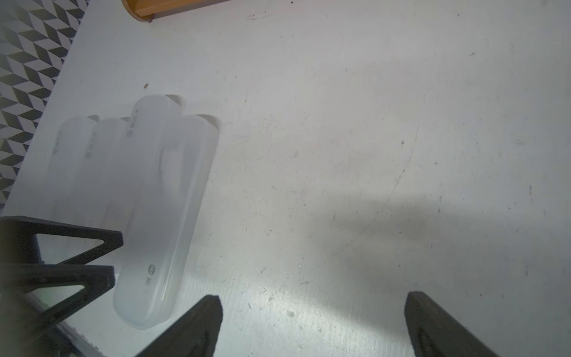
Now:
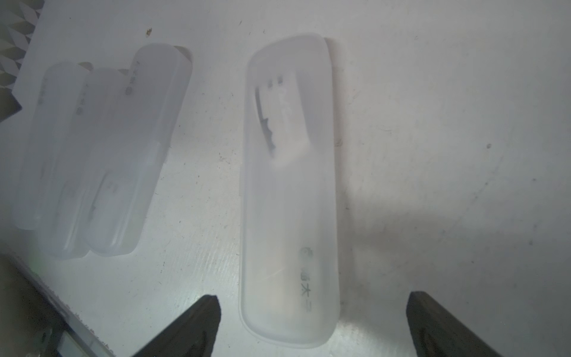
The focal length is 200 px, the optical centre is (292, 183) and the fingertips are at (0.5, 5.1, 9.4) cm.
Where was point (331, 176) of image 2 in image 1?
[292, 181]
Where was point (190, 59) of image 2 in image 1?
[180, 104]
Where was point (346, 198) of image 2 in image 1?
[304, 196]
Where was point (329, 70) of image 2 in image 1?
[286, 100]
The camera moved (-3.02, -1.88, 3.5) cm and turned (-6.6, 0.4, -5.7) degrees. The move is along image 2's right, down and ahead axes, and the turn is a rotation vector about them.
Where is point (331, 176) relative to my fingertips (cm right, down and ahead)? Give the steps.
In image 1: (292, 181)
Lens distortion: small
Without the rotation = (292, 181) rotated by (6.6, -0.4, 5.7) degrees = (292, 158)
Shift in x = 292 - 331 = -39 px
Pixels from centre = 292 - 292 = 0 px
Depth = (focal length × move right - pixels from centre × move ahead) / shift = (200 × (-3.02) - 0 × 3.5) / (-39) = (-604 - 0) / (-39) = -604 / (-39) = 15.5 cm
Right of the camera = (x - centre x) × depth / focal length = (331 - 292) × 15.5 / 200 = 3.0 cm
Down from the camera = (y - centre y) × depth / focal length = (176 - 183) × 15.5 / 200 = -0.5 cm
Offset = (right, down, depth) - fingertips = (3.0, -0.5, 15.5) - (0.5, 5.1, 9.4) = (2.5, -5.6, 6.1) cm
If I closed now, would that point be between the fingertips? no
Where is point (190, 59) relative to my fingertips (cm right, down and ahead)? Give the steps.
In image 1: (180, 104)
Lens distortion: small
Without the rotation = (180, 104) rotated by (6.6, -0.4, 5.7) degrees = (182, 64)
Shift in x = 182 - 190 = -8 px, too small to triangulate
Depth by eye ≈ 21.9 cm
Right of the camera ≈ -11.2 cm
Down from the camera ≈ -12.7 cm
Offset = (right, down, depth) - fingertips = (-11.2, -12.7, 21.9) - (0.5, 5.1, 9.4) = (-11.7, -17.8, 12.5) cm
If I closed now, would that point be between the fingertips? no
